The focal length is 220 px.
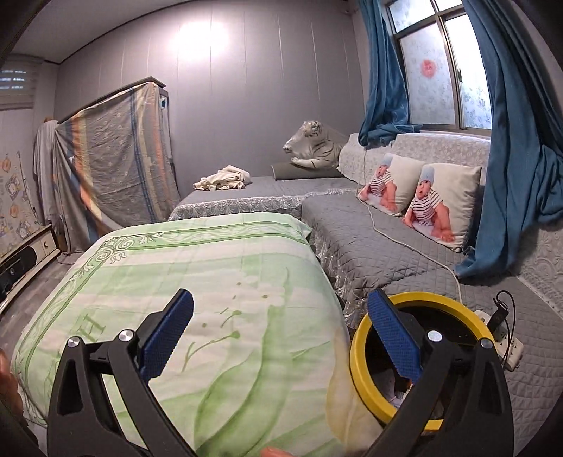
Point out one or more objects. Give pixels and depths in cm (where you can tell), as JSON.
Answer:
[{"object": "plush white tiger", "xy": [313, 144], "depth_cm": 210.8}, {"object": "grey quilted sofa", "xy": [352, 229], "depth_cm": 89.8}, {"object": "white power strip", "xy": [514, 350]}, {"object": "crumpled pale cloth", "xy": [222, 179], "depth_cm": 184.1}, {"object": "yellow-rimmed bin", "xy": [366, 338], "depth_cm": 27.1}]

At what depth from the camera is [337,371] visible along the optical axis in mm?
218

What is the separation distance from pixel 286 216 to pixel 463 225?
2.439 feet

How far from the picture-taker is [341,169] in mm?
2146

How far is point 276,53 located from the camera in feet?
6.09

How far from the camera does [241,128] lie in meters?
2.14

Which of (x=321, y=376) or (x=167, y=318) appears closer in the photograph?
(x=167, y=318)

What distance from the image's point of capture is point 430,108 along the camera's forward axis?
1334 millimetres

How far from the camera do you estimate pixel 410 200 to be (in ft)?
3.39

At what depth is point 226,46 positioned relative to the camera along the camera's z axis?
5.717 feet

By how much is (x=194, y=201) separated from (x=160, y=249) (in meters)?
1.07

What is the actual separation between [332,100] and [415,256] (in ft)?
7.11

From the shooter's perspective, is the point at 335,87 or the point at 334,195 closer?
the point at 334,195

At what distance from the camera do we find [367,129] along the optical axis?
1601mm

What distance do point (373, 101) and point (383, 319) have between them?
1944 millimetres

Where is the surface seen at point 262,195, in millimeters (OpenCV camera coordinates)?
(-140, -240, 1561)

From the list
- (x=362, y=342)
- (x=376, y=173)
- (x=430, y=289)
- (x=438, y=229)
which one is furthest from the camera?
(x=376, y=173)

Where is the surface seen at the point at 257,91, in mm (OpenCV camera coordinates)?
(-264, -1502, 2012)
